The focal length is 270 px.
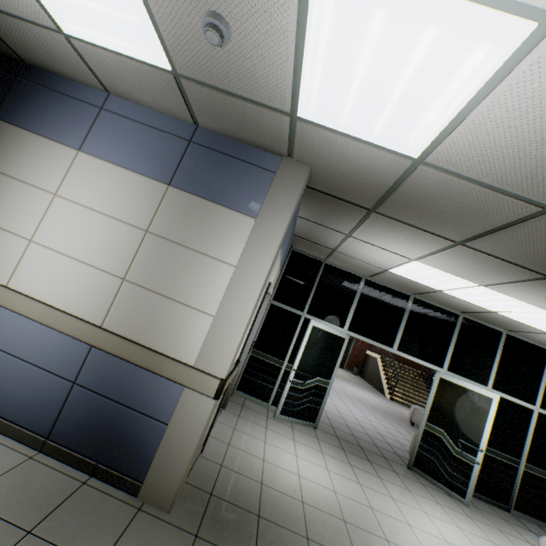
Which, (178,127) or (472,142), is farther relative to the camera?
(178,127)

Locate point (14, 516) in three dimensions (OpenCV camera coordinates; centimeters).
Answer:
(-169, 159, 178)

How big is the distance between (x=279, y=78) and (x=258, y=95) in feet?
0.87

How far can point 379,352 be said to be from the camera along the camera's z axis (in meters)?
18.3

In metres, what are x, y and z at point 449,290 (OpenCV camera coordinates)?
(3.00, 0.30, 4.65)

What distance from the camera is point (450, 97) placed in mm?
1486

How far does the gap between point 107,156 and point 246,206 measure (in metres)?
1.50

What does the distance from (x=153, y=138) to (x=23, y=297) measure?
75.8 inches

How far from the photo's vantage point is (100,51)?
225cm

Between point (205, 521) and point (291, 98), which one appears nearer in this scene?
point (291, 98)

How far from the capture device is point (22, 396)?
2420 millimetres

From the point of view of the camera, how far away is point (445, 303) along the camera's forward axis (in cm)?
549

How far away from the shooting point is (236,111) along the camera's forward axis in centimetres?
230

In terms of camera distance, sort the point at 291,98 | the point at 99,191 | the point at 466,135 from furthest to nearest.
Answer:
the point at 99,191 > the point at 291,98 > the point at 466,135

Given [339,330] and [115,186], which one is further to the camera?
[339,330]

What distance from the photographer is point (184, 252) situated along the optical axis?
8.47 feet

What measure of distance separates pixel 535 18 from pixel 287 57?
44.9 inches

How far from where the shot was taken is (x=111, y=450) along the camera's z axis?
2.35 m

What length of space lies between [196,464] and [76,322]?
77.5 inches

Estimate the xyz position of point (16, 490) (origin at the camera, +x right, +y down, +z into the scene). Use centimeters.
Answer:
(-183, 155, 194)

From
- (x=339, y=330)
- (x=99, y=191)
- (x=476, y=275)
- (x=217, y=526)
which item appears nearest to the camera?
(x=217, y=526)

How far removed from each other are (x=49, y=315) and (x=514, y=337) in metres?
7.80

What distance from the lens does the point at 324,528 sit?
9.21 feet
